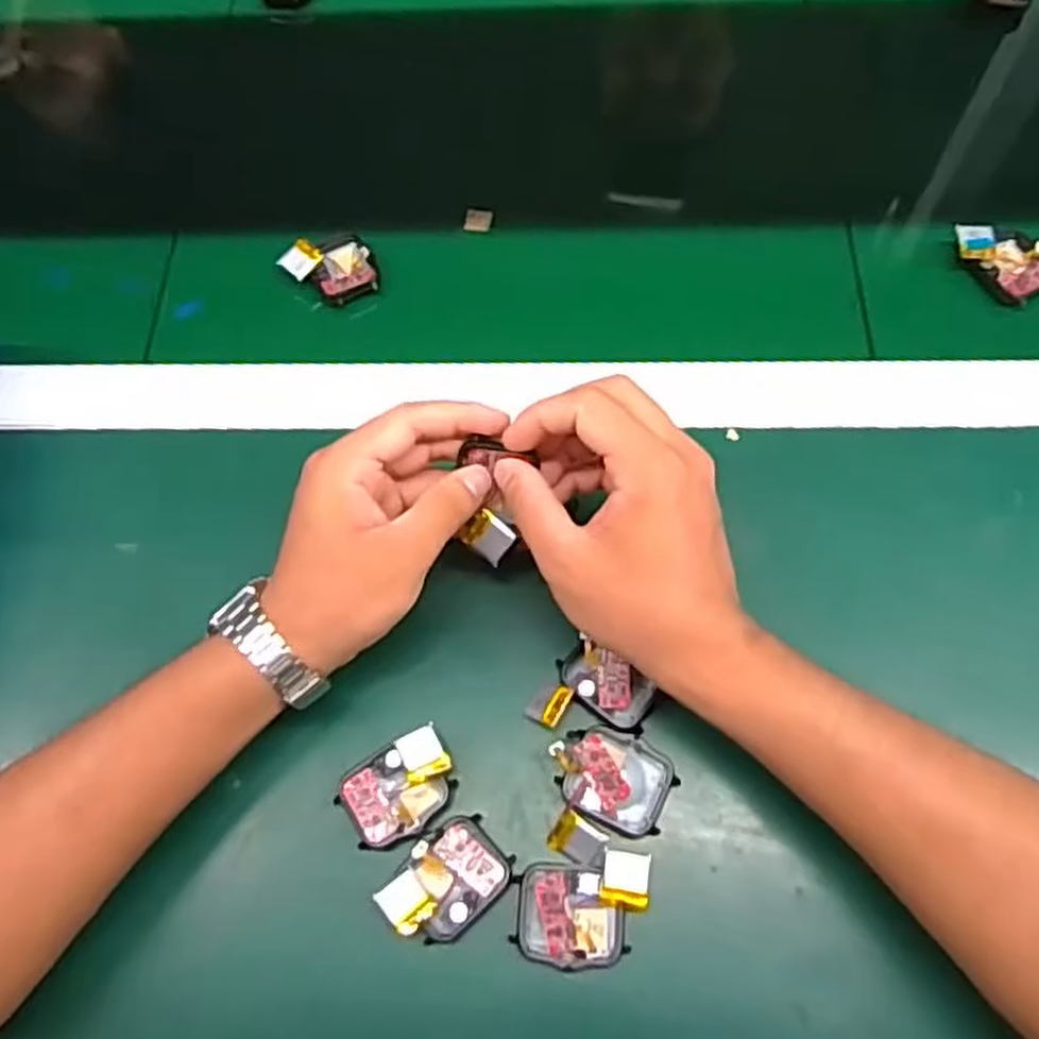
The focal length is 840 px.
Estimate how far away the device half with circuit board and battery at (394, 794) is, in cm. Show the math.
Edge pixels: (350, 821), (451, 758)
Physical size ≈ 5.2 cm
Size in pixels = √((451 − 350)² + (821 − 758)²) = 119 px
Distance from the camera = focal length × physical size ÷ size in pixels = 840 × 5.2 ÷ 119 = 36.7 cm
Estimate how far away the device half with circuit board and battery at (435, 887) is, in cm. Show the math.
Edge pixels: (394, 931), (490, 836)
Physical size ≈ 5.6 cm
Size in pixels = √((490 − 394)² + (931 − 836)²) = 135 px
Distance from the camera = focal length × physical size ÷ size in pixels = 840 × 5.6 ÷ 135 = 34.8 cm
